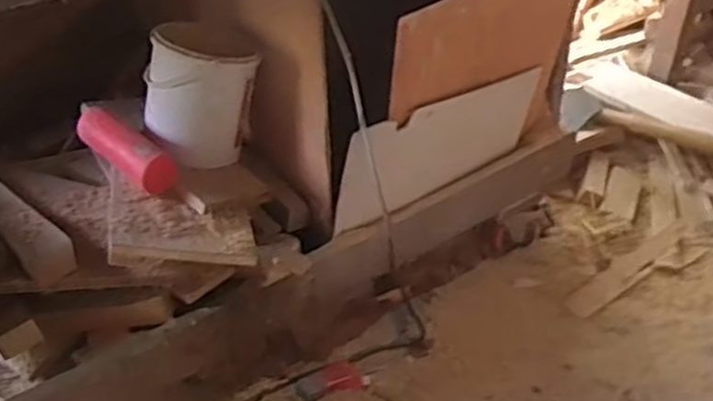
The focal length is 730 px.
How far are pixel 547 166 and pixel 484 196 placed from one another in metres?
0.220

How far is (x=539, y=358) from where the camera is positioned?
4.559 ft

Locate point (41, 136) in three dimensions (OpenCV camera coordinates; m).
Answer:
(-0.705, -0.145, 1.568)

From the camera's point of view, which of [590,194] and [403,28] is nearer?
[403,28]

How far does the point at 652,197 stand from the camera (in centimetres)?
180.9

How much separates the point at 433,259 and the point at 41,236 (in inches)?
31.47

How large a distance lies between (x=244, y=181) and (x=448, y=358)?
0.511 meters

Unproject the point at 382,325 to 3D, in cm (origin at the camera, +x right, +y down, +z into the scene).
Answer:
(4.8, 24.2, 141.1)

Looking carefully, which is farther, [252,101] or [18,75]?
[18,75]

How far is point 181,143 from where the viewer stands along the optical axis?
1.195 meters

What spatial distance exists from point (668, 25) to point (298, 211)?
140.1 cm

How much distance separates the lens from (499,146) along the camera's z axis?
57.70 inches

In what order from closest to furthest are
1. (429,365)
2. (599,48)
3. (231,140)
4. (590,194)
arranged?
(231,140), (429,365), (590,194), (599,48)

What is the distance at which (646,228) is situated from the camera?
1714 mm

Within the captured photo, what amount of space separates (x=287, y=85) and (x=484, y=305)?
0.619 m

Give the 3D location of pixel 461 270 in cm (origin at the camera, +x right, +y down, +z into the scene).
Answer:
(21.8, 15.0, 157.3)

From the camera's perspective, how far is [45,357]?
108.2cm

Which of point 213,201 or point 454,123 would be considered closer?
point 213,201

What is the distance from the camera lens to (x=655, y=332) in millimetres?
1453

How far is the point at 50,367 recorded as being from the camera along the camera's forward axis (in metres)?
1.095

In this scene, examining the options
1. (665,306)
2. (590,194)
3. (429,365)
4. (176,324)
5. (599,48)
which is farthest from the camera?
(599,48)

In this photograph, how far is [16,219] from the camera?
40.94 inches

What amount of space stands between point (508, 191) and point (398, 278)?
12.17 inches
